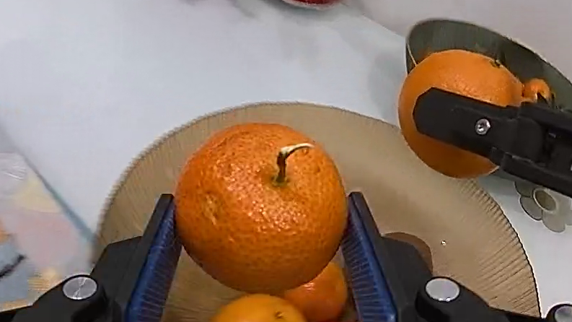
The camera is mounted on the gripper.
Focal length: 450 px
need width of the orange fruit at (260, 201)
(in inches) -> 1.7
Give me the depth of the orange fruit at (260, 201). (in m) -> 0.100
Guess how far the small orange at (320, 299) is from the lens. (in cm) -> 24.9
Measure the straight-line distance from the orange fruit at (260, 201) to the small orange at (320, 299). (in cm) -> 18.3
